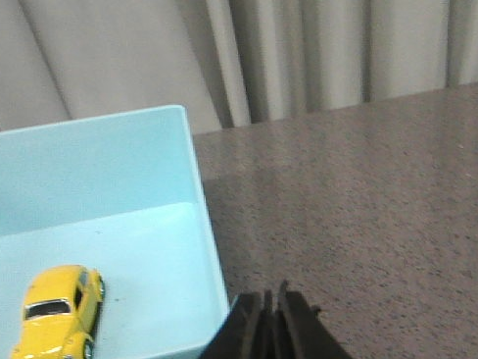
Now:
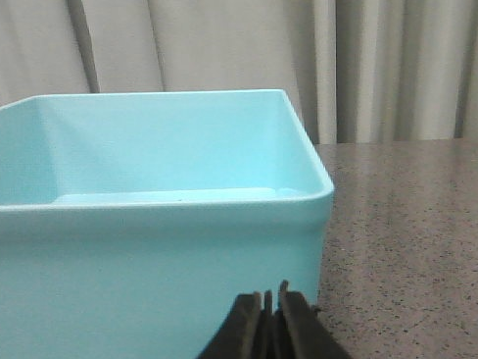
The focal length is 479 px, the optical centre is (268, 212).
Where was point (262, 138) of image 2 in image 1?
[173, 157]
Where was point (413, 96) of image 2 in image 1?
[319, 65]
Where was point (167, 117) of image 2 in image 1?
[69, 151]
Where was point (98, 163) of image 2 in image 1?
[5, 207]
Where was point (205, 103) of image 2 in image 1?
[106, 132]
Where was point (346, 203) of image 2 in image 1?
[264, 211]
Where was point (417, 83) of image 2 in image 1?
[321, 52]
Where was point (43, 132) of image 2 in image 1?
out of view
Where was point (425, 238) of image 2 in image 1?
[337, 248]
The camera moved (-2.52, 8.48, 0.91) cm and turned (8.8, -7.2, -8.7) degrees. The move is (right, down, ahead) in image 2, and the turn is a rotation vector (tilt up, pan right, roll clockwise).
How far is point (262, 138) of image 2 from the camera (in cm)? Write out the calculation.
Match in image 1: (173, 157)
Lens distortion: small
Without the rotation = (173, 157) rotated by (-8.8, 7.2, 8.7) degrees = (238, 222)
Disparity in y = 222 − 138 = 84 px
Pixels from centre = 222 − 212 = 10 px
Depth = (focal length × move down − pixels from centre × move ahead) / disparity = (479 × 8.48 − 10 × 0.91) / 84 = (4061.92 − 9.1) / 84 = 4052.82 / 84 = 48.2 cm
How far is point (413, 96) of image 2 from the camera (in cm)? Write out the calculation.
Match in image 1: (319, 65)
Lens distortion: small
Without the rotation = (319, 65) rotated by (-8.8, 7.2, 8.7) degrees = (394, 154)
Disparity in y = 154 − 96 = 58 px
Pixels from centre = 154 − 212 = -58 px
Depth = (focal length × move down − pixels from centre × move ahead) / disparity = (479 × 8.48 − (-58) × 0.91) / 58 = (4061.92 − (-52.78)) / 58 = 4114.7 / 58 = 70.9 cm
